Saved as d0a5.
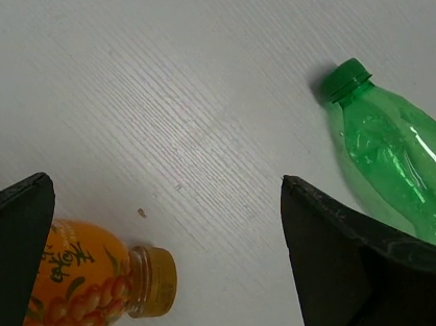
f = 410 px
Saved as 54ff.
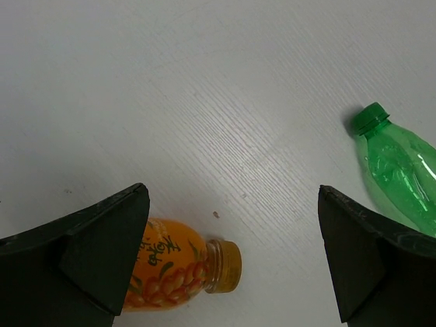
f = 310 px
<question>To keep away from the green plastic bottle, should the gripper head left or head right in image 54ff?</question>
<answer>Left.</answer>
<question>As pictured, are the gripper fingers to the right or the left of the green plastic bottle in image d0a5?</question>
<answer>Left.</answer>
